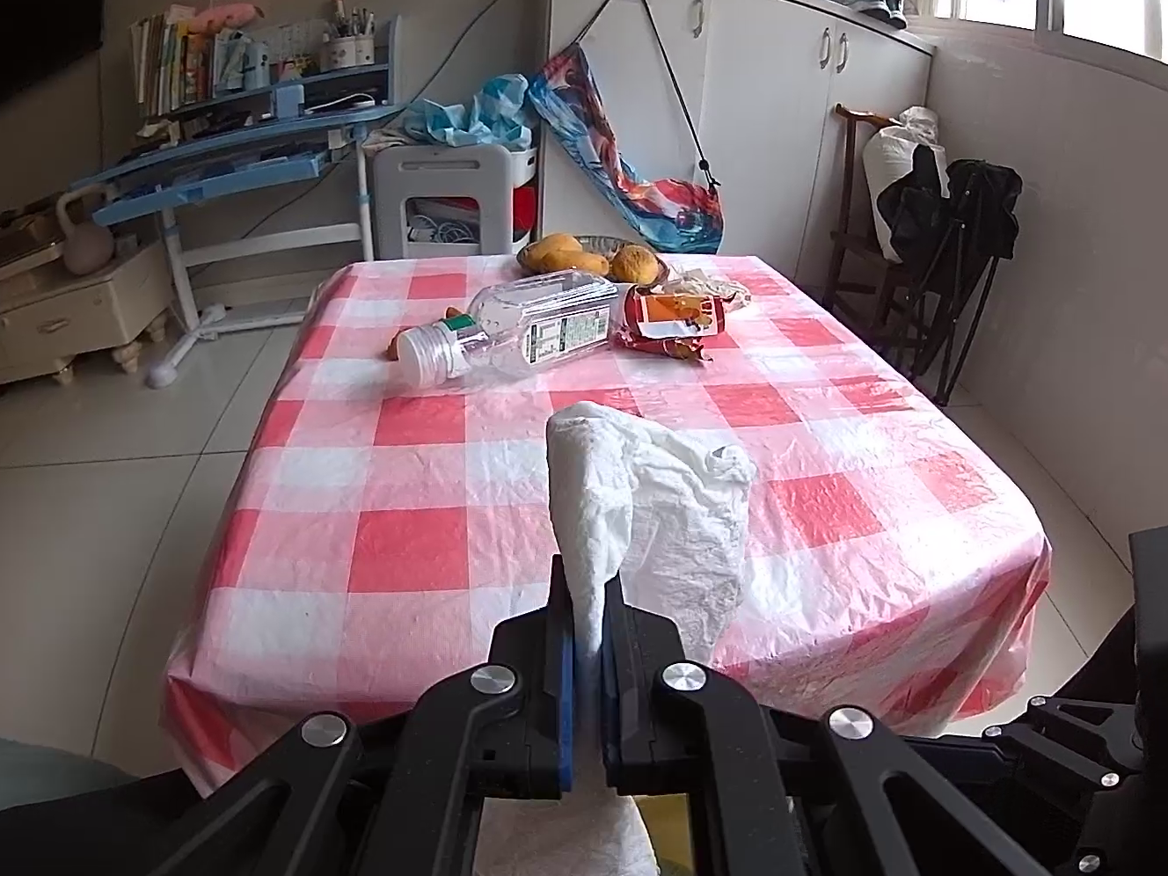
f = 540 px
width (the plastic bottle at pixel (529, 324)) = 6.4 centimeters.
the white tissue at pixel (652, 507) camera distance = 12.4 centimeters.
